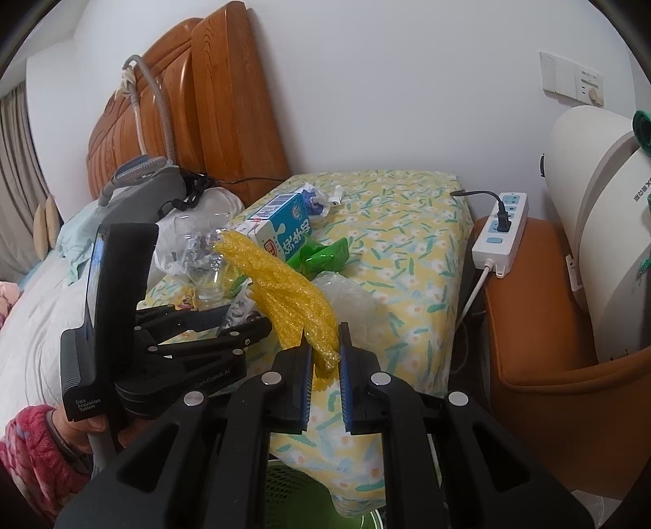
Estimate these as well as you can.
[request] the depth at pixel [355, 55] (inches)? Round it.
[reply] 15
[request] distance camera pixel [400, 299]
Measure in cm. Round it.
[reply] 23
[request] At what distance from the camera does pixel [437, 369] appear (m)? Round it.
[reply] 0.18
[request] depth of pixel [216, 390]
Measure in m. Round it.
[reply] 0.12
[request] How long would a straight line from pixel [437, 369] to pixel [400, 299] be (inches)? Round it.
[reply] 3
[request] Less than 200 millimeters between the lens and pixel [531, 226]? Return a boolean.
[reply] False
